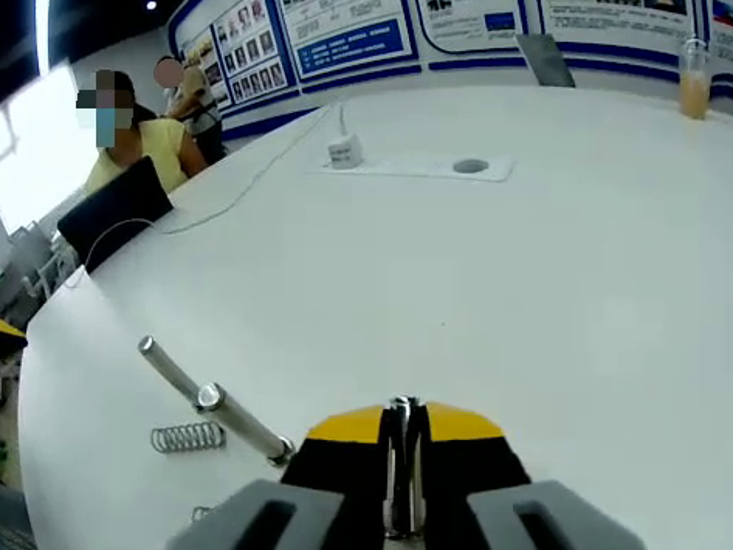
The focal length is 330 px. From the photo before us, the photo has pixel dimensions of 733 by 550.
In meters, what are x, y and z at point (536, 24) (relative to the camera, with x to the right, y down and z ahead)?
(0.919, -1.417, 1.238)

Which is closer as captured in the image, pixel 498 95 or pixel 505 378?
pixel 505 378

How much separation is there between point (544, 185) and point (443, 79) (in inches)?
79.31

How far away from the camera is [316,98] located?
8.416 feet

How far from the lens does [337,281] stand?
0.242 m

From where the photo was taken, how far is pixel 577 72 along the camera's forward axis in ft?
4.258

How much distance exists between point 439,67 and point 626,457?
2.275 meters

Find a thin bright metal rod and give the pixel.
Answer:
[402,465]

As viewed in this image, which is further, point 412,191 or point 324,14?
point 324,14

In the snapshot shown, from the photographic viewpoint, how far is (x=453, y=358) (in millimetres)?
163

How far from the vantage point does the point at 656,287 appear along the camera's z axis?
0.145 meters

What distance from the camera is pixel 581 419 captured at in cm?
11.3

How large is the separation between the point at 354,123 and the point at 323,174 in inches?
11.84

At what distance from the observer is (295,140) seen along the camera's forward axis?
0.678 m

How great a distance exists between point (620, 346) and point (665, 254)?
0.326 ft

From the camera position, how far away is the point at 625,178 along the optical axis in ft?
0.801

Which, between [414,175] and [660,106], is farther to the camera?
[660,106]

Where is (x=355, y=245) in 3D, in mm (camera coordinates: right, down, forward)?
(-9, -25, 272)
